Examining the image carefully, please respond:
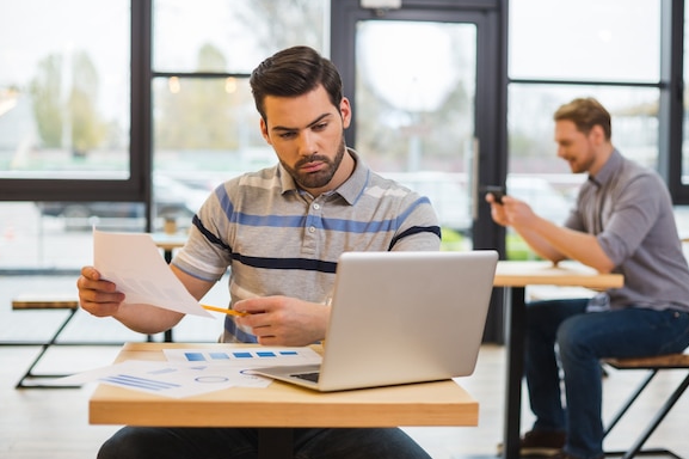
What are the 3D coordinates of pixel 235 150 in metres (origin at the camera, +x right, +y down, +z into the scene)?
(-0.69, -0.50, 5.67)

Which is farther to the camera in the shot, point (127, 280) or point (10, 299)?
point (10, 299)

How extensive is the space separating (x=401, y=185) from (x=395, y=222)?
147mm

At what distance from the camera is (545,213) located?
585 centimetres

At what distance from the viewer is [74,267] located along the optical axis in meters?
5.71

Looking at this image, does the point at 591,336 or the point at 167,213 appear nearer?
the point at 591,336

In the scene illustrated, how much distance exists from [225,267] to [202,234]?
0.10 meters

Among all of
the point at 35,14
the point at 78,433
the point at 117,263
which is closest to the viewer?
the point at 117,263

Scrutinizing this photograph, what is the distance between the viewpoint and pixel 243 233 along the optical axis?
6.77 feet

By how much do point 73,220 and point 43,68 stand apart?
0.95m

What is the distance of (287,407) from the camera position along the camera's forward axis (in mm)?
1338

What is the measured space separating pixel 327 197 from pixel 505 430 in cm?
160

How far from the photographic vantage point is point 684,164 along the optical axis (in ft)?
19.6

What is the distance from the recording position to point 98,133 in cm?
558

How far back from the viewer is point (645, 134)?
594 cm

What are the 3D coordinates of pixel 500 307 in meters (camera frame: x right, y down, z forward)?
(1.01, 0.51, 5.75)

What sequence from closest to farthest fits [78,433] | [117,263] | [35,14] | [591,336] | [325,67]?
[117,263], [325,67], [591,336], [78,433], [35,14]

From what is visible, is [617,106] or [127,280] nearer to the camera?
[127,280]

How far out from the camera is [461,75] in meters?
5.74

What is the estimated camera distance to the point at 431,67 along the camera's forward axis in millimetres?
5722

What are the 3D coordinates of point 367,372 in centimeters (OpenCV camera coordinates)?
(4, 23, 140)

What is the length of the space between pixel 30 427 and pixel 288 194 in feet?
7.37

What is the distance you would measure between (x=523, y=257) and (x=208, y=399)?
4671 mm
